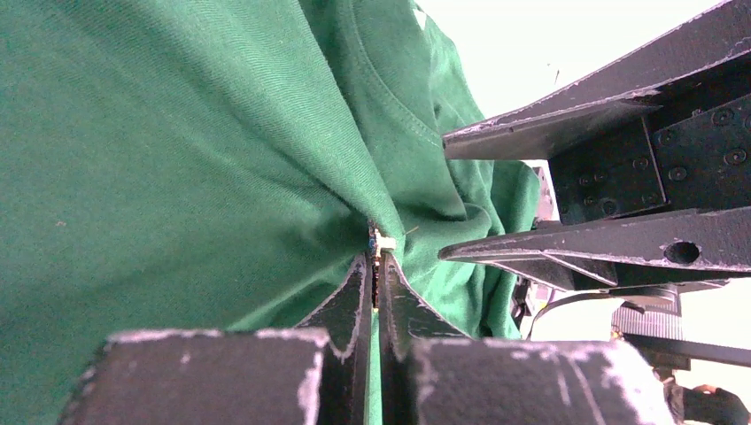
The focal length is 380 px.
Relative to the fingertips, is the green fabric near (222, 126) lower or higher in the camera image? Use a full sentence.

In the camera image, the green fabric near (222, 126) appears higher than the fingertips.

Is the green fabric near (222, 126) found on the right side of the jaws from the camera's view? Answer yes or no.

no

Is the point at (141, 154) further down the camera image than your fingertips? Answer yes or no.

No.

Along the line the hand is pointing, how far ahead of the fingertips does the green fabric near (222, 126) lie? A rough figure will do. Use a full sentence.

The remaining forward travel before the fingers are even with the green fabric near (222, 126) is 0.02 metres.

